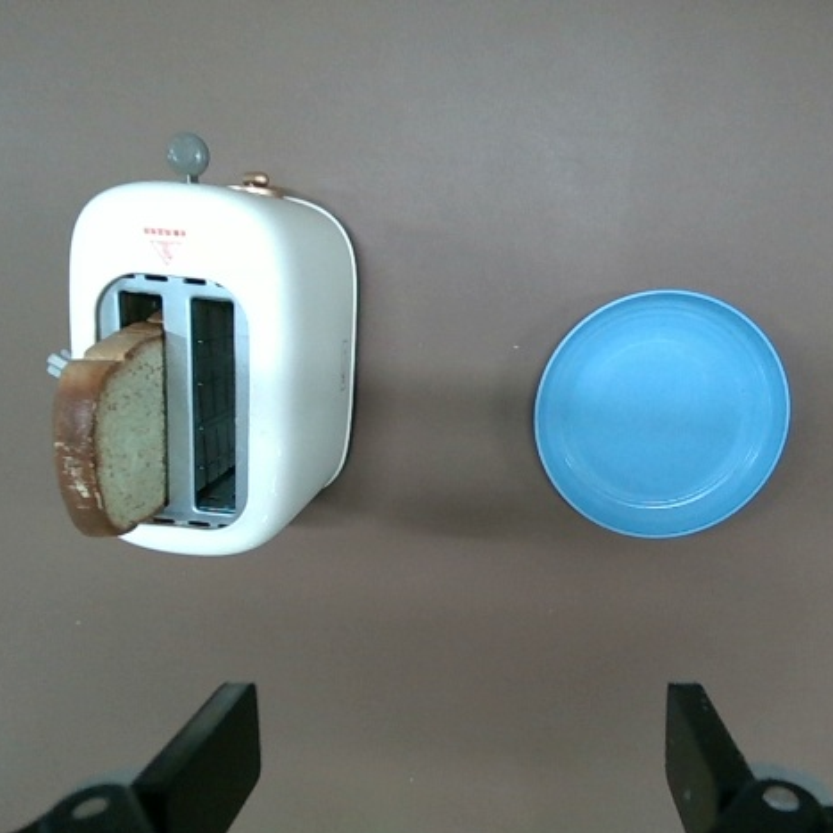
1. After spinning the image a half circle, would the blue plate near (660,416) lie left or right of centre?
left
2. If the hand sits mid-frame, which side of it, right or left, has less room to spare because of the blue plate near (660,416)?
right
